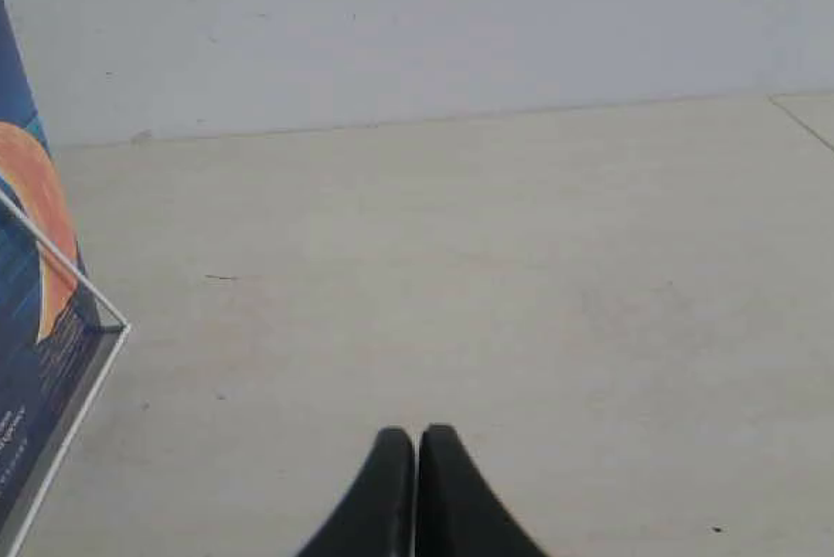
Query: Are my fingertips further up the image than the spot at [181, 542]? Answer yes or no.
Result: Yes
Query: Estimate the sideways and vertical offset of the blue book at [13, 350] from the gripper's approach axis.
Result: Left by 7.3 in, down by 2.7 in
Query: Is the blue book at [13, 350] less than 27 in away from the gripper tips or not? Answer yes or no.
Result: Yes
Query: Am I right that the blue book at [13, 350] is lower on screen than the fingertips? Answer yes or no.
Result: No
